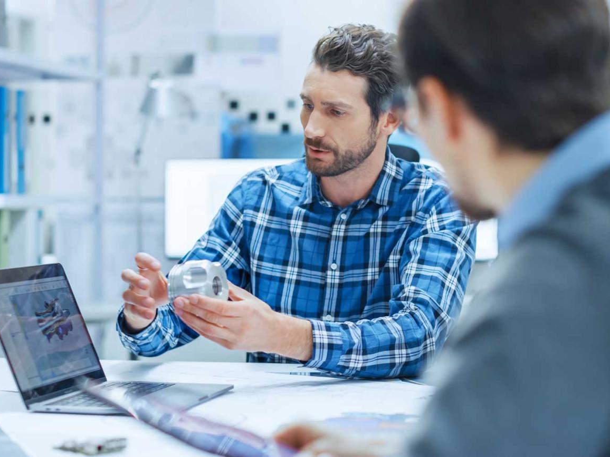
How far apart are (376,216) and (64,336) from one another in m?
0.72

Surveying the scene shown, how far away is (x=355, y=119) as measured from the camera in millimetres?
1575

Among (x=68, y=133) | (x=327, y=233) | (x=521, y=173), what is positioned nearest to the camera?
(x=521, y=173)

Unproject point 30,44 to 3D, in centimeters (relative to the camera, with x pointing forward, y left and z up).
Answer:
(270, 104, 70)

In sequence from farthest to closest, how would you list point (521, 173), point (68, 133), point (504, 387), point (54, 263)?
point (68, 133)
point (54, 263)
point (521, 173)
point (504, 387)

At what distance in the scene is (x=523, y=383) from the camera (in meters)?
0.41

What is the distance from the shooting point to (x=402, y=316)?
1.33m

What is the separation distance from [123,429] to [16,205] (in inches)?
56.8

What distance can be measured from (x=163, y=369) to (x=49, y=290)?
30 centimetres

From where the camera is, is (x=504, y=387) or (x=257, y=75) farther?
(x=257, y=75)

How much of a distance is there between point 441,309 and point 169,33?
7.20 feet

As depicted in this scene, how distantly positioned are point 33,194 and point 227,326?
2093 millimetres

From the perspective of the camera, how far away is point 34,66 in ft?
7.26

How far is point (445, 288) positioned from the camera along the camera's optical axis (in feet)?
4.58

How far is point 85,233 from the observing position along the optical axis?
3.17 metres

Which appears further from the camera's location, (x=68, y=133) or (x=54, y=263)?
(x=68, y=133)

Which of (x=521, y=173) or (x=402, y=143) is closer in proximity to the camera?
(x=521, y=173)

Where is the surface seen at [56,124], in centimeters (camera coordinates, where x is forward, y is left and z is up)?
(319, 112, 47)

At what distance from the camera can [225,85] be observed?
3.09 m

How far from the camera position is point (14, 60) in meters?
2.07

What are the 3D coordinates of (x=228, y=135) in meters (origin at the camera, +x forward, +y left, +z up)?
(3.08, 0.33, 0.40)

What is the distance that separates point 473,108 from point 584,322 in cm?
19

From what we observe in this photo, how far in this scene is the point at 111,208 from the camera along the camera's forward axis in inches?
124
